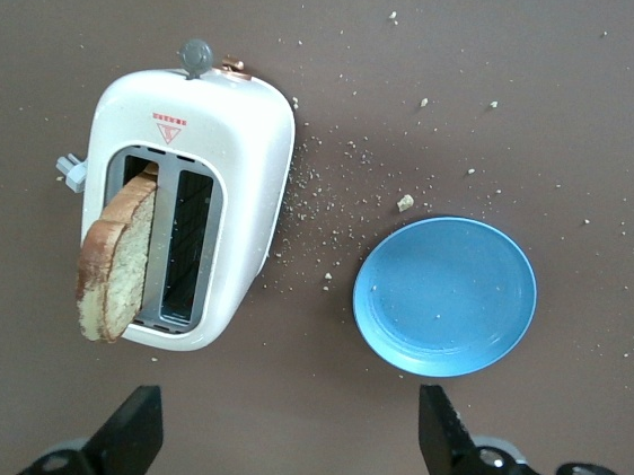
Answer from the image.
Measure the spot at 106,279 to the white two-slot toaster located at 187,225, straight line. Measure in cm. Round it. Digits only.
10
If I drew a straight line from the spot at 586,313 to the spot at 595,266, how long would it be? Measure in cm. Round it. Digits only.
6
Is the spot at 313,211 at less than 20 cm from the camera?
Nope.
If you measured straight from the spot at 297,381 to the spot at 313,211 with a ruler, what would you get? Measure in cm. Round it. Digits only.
23
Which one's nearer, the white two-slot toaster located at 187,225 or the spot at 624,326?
white two-slot toaster located at 187,225
